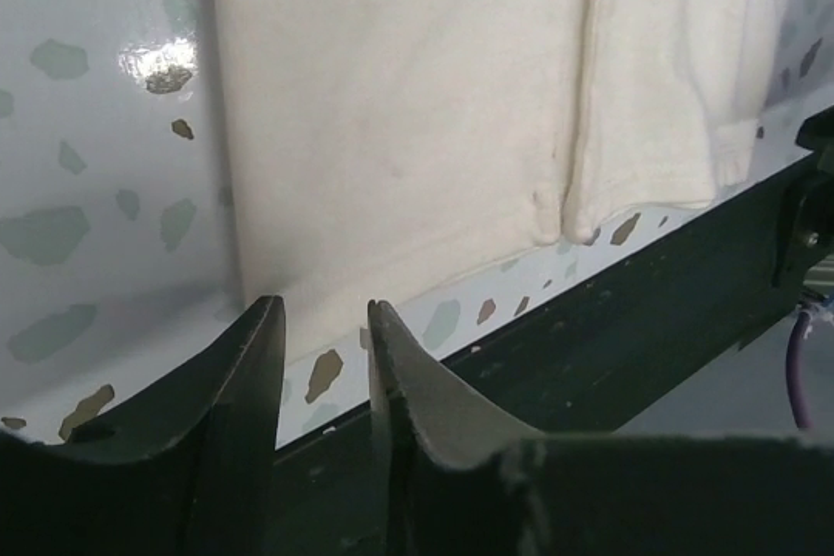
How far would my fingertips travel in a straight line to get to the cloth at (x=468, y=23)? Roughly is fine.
4 inches.
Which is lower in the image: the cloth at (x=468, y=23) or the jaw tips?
The jaw tips.
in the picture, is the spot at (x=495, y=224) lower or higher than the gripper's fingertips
Higher.
